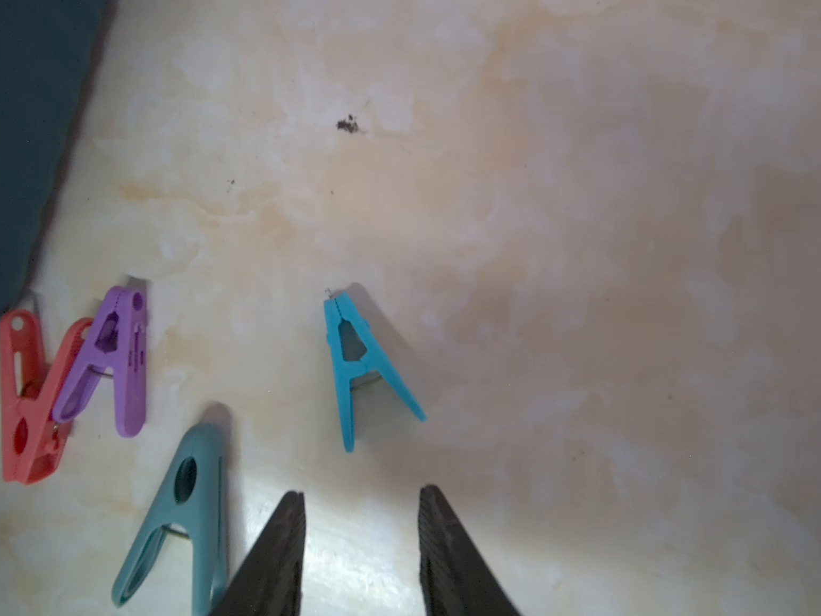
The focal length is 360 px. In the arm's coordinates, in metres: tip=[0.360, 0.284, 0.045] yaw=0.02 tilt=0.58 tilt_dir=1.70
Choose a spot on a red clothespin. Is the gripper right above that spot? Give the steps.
Red clothespin: at (32, 435)
Where the gripper would land: (373, 475)
Gap right in the picture ~ -0.119 m
Gap up in the picture ~ 0.013 m
Picture right, in the arm's axes = (cos(yaw), sin(yaw)) = (cos(0.02), sin(0.02)) = (1.000, 0.020)
Picture up, in the arm's axes = (-sin(yaw), cos(yaw)) = (-0.020, 1.000)
Move = gap right * picture right + gap up * picture up = -0.119 * (1.000, 0.020) + 0.013 * (-0.020, 1.000) = (-0.119, 0.011) m
Target = tip + move = (0.360, 0.284) + (-0.119, 0.011) = (0.241, 0.295) m
Length of the move = sqrt((-0.119)**2 + 0.011**2) = 0.120 m
Lined up (within 0.02 m)? 0.120 >= 0.02, so no
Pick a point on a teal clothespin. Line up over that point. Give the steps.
Teal clothespin: at (188, 503)
Where the gripper would land: (373, 475)
Gap right in the picture ~ -0.060 m
Gap up in the picture ~ -0.006 m
Picture right, in the arm's axes = (cos(yaw), sin(yaw)) = (cos(0.02), sin(0.02)) = (1.000, 0.020)
Picture up, in the arm's axes = (-sin(yaw), cos(yaw)) = (-0.020, 1.000)
Move = gap right * picture right + gap up * picture up = -0.060 * (1.000, 0.020) + (-0.006) * (-0.020, 1.000) = (-0.060, -0.007) m
Target = tip + move = (0.360, 0.284) + (-0.060, -0.007) = (0.300, 0.277) m
Length of the move = sqrt((-0.060)**2 + (-0.007)**2) = 0.060 m
Lined up to begin with (within 0.02 m)? 0.060 >= 0.02, so no
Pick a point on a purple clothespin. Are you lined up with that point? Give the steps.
Purple clothespin: at (114, 346)
Where the gripper would land: (373, 475)
Gap right in the picture ~ -0.096 m
Gap up in the picture ~ 0.042 m
Picture right, in the arm's axes = (cos(yaw), sin(yaw)) = (cos(0.02), sin(0.02)) = (1.000, 0.020)
Picture up, in the arm's axes = (-sin(yaw), cos(yaw)) = (-0.020, 1.000)
Move = gap right * picture right + gap up * picture up = -0.096 * (1.000, 0.020) + 0.042 * (-0.020, 1.000) = (-0.097, 0.040) m
Target = tip + move = (0.360, 0.284) + (-0.097, 0.040) = (0.263, 0.324) m
Length of the move = sqrt((-0.097)**2 + 0.040**2) = 0.105 m
Lined up (within 0.02 m)? 0.105 >= 0.02, so no
